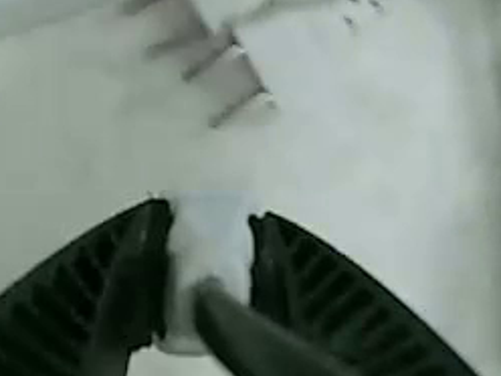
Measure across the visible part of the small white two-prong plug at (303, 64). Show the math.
Real size: about 2.6 cm
Edge pixels: (284, 8), (318, 108)
Size in pixels = sqrt((318 - 284)^2 + (108 - 8)^2) = 106 px
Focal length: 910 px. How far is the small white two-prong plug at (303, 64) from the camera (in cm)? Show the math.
Depth = focal length * real size / size in pixels = 910 * 2.6 / 106 = 22.3 cm
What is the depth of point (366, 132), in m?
0.218
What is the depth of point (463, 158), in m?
0.215
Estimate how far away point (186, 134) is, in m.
0.221
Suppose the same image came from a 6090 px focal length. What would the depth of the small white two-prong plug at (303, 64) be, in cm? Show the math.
Depth = focal length * real size / size in pixels = 6090 * 2.6 / 106 = 149.4 cm
